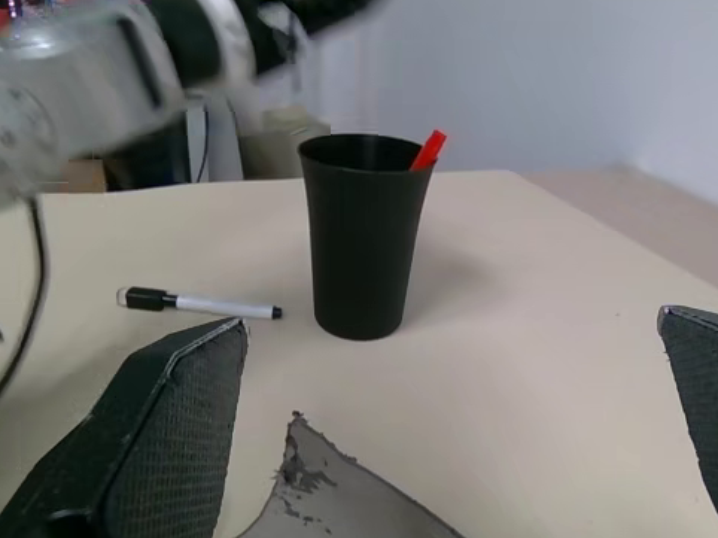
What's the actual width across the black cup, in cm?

about 6.5 centimeters

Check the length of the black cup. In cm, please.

about 13.1 centimeters

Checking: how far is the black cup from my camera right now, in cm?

about 36.1 centimeters

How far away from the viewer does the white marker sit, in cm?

about 38.1 centimeters

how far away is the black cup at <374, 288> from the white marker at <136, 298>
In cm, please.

about 15.7 centimeters

